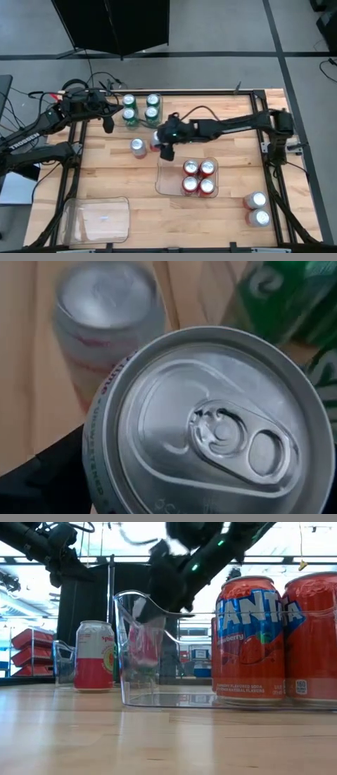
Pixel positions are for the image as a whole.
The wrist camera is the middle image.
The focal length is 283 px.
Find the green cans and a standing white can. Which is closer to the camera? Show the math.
Green cans: at (308, 268), depth ≈ 18.2 cm
Standing white can: at (106, 304), depth ≈ 14.3 cm
Comparison: 14.3 < 18.2
Closer: standing white can
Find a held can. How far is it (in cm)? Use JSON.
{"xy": [208, 434], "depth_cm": 6.5}
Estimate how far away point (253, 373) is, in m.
0.076
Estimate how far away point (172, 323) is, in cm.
29.4
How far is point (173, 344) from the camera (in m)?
0.076
